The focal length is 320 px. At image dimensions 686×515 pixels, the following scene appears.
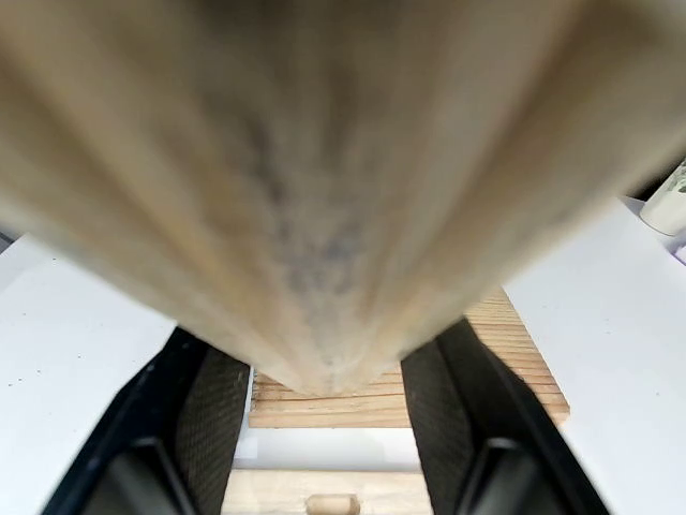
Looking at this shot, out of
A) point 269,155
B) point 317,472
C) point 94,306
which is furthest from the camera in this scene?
point 94,306

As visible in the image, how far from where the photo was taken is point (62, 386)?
20.4 centimetres

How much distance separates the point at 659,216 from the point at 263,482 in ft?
2.309

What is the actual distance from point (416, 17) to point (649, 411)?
1.233ft

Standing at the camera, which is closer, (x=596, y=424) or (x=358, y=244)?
(x=358, y=244)

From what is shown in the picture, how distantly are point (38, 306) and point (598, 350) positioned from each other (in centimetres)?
47.8

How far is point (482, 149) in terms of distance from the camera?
55 mm

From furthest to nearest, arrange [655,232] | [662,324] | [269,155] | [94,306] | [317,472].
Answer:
[655,232] > [662,324] > [94,306] > [317,472] > [269,155]

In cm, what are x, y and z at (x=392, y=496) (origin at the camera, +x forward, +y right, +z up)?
(18.1, 3.4, -12.2)

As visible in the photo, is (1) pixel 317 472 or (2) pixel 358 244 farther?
(1) pixel 317 472

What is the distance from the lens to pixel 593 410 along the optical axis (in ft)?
0.867

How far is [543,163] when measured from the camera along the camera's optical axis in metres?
0.058

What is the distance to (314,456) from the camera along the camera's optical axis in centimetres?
19.1

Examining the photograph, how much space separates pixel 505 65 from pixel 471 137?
0.42 inches

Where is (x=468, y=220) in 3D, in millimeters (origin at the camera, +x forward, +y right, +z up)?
(63, 26, 11)

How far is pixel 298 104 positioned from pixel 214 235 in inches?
1.14

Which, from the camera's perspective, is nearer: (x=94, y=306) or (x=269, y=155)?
(x=269, y=155)

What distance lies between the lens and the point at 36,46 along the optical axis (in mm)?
53

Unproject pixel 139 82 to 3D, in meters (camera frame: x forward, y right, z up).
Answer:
(0.051, -0.030, 0.031)

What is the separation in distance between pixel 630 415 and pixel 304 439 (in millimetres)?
274

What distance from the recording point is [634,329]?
0.340 metres

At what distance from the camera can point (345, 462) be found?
19.3 centimetres

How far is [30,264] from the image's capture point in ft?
0.849
